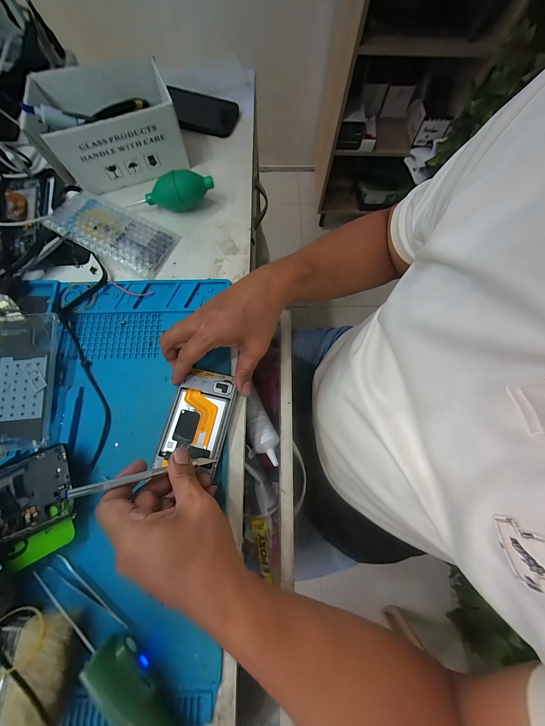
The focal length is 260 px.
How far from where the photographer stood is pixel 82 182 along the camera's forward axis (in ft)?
1.361

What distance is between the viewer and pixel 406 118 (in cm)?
98.2

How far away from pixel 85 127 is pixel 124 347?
30.3 centimetres

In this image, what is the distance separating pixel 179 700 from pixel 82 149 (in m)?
0.661

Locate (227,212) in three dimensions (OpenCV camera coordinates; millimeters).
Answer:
(-73, -245, 426)

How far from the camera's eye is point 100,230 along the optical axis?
0.388m

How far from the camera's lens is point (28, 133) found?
14.05 inches

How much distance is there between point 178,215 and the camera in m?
0.423

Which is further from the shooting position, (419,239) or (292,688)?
(419,239)

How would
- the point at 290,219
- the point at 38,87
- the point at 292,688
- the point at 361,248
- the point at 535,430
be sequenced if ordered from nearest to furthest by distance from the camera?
the point at 535,430, the point at 292,688, the point at 361,248, the point at 38,87, the point at 290,219

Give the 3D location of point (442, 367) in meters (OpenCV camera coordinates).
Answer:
(0.138, 0.003, 0.212)

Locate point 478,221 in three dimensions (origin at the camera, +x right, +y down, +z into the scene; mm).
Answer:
(148, -101, 188)

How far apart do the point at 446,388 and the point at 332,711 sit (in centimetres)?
25.4

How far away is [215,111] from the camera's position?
524mm

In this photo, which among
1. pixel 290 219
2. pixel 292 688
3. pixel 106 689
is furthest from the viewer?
pixel 290 219

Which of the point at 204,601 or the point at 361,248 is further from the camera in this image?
the point at 361,248

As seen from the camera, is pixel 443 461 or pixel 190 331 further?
pixel 190 331

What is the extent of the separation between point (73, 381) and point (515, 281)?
448 millimetres

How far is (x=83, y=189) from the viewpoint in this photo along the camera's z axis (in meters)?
0.428

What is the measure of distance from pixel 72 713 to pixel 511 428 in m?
0.458

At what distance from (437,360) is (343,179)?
3.911ft

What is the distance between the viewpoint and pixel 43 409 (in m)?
0.313

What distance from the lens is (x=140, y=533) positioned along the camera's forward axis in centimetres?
20.5
